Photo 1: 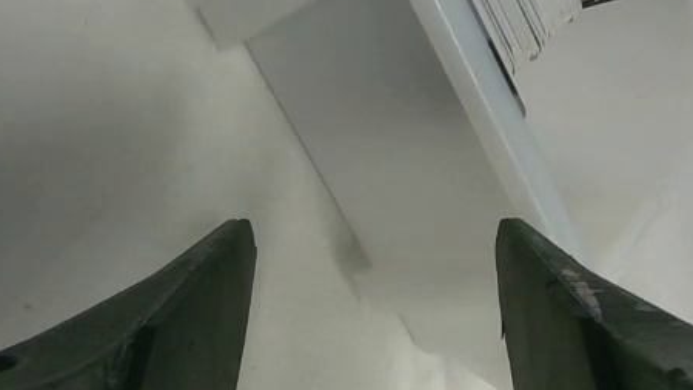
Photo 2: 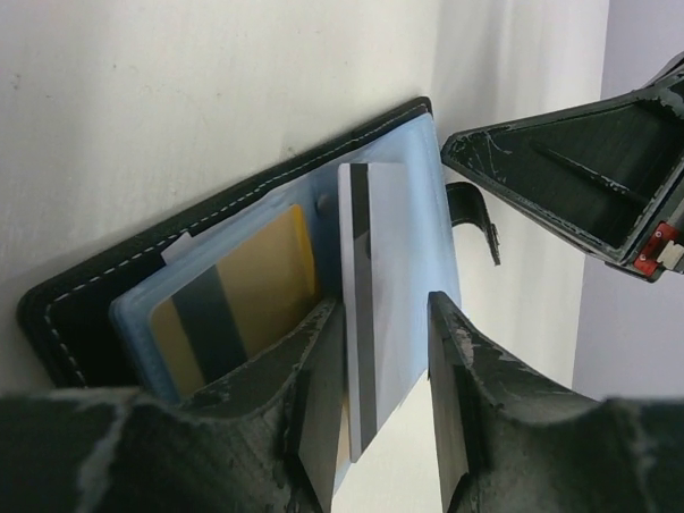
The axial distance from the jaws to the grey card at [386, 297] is 0.4 inches.
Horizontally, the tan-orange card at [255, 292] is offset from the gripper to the left.
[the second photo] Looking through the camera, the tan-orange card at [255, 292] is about 4.5 inches away.
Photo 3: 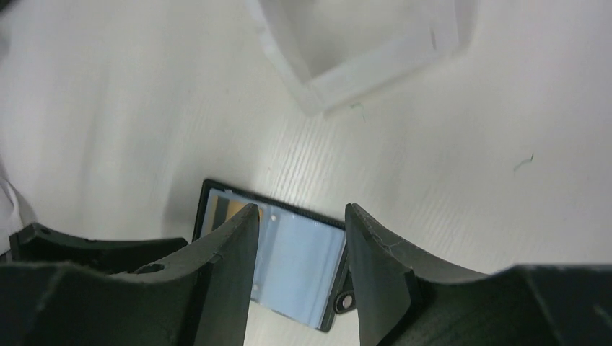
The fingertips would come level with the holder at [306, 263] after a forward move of 1.3 inches.
